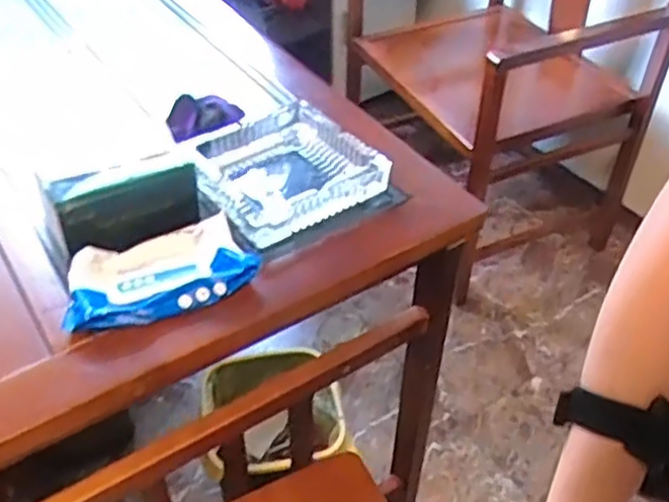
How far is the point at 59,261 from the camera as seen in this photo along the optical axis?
2.344ft

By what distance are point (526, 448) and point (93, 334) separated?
999 millimetres

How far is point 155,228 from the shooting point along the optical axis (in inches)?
29.15

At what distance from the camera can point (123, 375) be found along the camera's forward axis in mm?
636

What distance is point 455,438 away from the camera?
140.4 cm

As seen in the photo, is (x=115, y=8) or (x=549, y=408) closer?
(x=115, y=8)

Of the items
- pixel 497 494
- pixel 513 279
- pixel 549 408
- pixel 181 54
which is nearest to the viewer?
pixel 181 54

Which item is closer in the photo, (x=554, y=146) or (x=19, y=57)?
(x=19, y=57)

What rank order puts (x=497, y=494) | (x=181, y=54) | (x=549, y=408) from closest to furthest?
(x=181, y=54) → (x=497, y=494) → (x=549, y=408)

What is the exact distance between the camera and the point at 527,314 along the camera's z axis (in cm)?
163.8

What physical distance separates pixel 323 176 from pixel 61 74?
0.452 metres

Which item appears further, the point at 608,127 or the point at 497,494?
the point at 608,127

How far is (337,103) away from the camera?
3.000 feet

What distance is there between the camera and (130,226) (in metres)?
0.723

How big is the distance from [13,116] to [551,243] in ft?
4.126

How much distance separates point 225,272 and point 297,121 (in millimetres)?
272

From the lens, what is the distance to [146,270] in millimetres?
693

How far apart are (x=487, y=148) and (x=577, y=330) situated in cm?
55.2

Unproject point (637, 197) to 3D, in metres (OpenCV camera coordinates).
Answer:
(0.738, -0.130, 1.738)

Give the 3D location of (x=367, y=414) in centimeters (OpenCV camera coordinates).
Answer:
(6.7, 32.9, 143.2)

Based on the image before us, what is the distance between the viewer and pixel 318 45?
1.861 m

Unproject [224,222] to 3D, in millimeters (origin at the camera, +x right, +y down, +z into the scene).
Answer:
(-114, -30, 734)

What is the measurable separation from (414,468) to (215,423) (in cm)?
46.8
